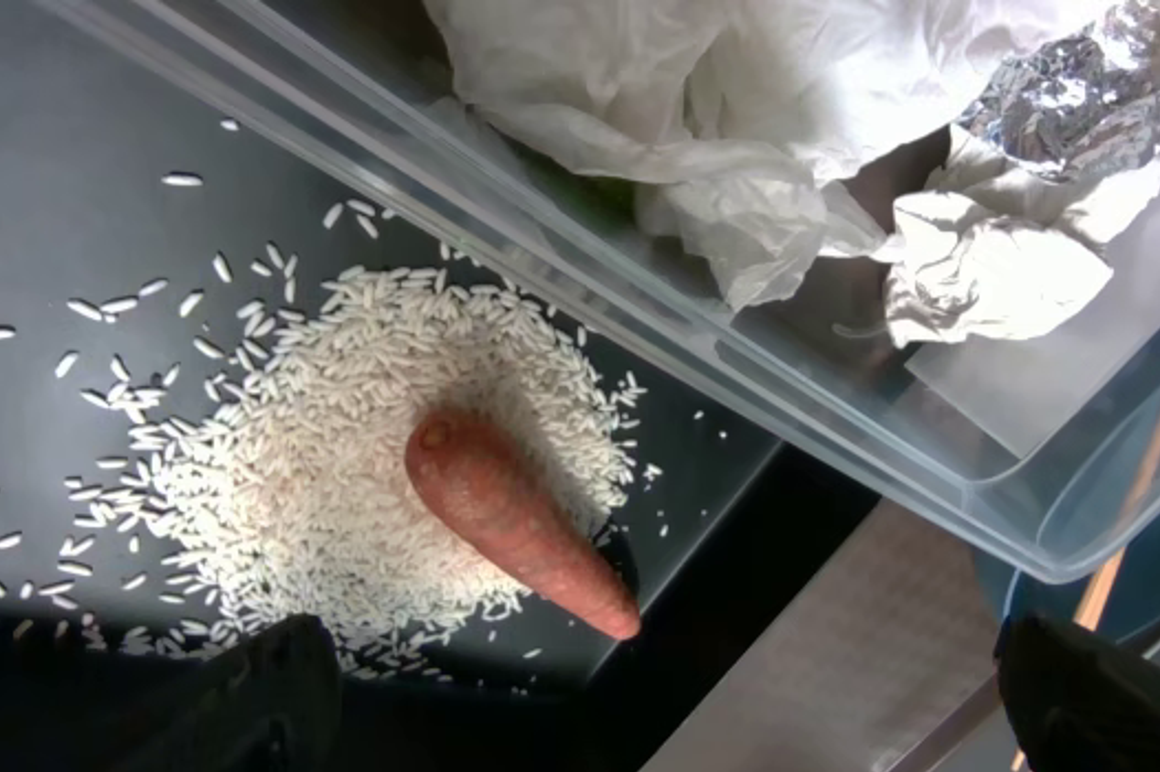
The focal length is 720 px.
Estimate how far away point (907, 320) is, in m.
0.225
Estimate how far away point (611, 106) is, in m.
0.150
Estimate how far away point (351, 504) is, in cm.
20.3
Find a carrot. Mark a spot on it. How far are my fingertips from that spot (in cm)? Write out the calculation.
Where the fingertips would meet: at (655, 651), depth ≈ 9.5 cm
Carrot: at (477, 486), depth ≈ 18.1 cm
Ahead = object depth - fingertip depth = 18.1 - 9.5 = 8.6 cm
Right of the fingertips ≈ -4.6 cm
Down from the fingertips ≈ -1.1 cm
Straight-line distance = sqrt(ahead^2 + right^2 + down^2) = sqrt(8.6^2 + (-4.6)^2 + (-1.1)^2) = 9.8 cm
